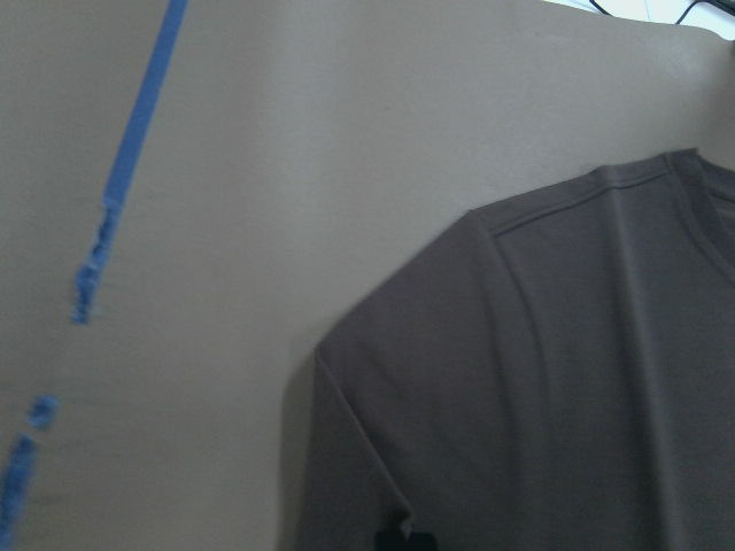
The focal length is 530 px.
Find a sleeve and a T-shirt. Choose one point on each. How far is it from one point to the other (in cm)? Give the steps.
Sleeve: pixel (409, 373), depth ≈ 23.2 cm
T-shirt: pixel (526, 393), depth ≈ 23.8 cm
Gap in the image plane ≈ 5.4 cm
Depth gap = 23.8 − 23.2 = 0.6 cm
Distance = √(gap in the image plane² + depth gap²) = √(5.4² + 0.6²) = 5.4 cm
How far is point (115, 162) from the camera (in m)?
0.25
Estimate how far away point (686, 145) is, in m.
0.32
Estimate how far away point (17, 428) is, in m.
0.20
